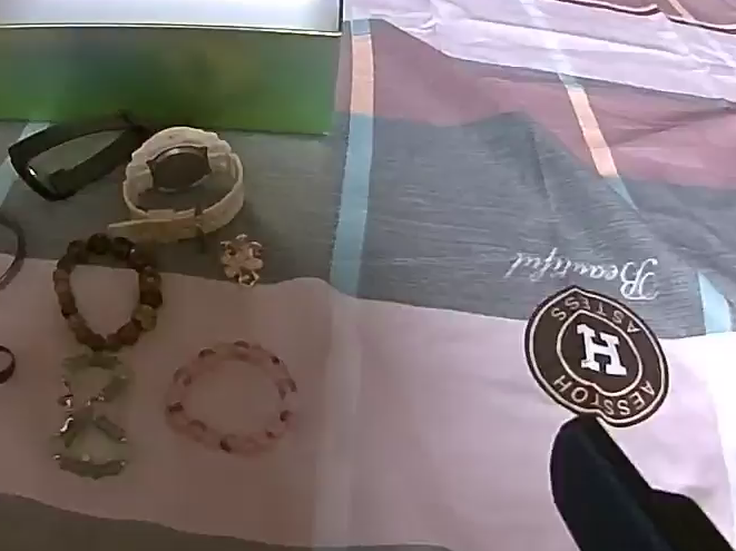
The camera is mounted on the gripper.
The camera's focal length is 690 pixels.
Q: Is the white watch @ (x=169, y=161) more than 0.12 metres wide, edge to edge?
A: No.
Q: Give your best guess for how wide the jewelry @ (x=244, y=442) is. [m]
A: roughly 0.054 metres
Q: Tell me the distance from the viewpoint to the green box @ (x=28, y=46). [m]
A: It's about 0.382 metres away.
